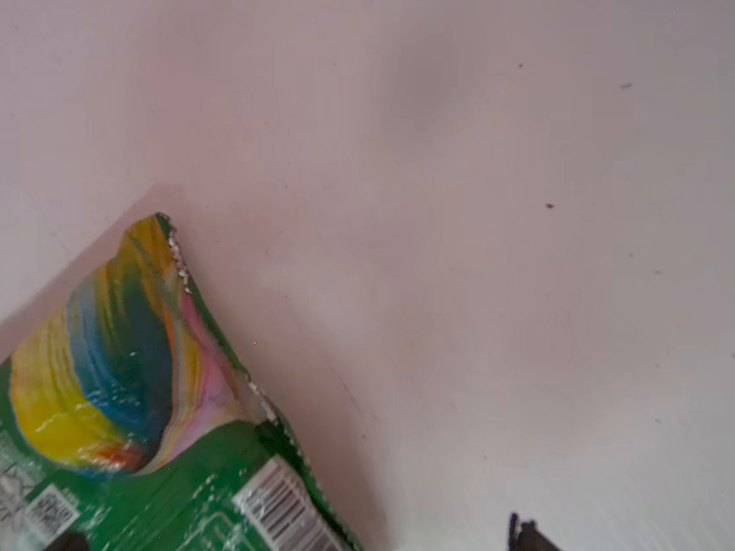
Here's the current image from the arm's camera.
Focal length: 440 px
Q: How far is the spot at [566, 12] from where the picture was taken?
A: 15.0 cm
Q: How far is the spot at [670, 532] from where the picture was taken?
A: 13.4 cm
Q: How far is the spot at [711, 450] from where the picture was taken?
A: 13.6 cm
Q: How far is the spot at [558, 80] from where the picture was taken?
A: 14.7 cm
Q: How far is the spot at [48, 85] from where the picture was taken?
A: 15.3 cm
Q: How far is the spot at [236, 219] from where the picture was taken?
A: 14.5 cm
